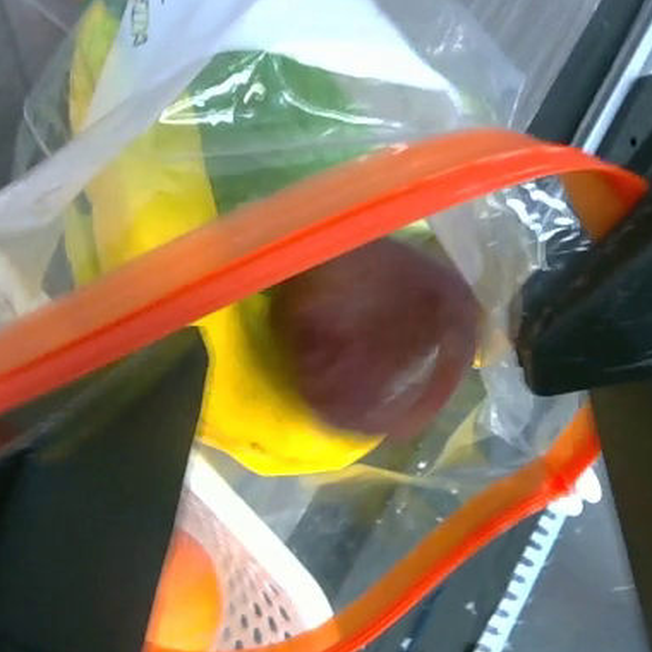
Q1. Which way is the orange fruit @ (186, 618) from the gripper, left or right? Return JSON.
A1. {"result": "left"}

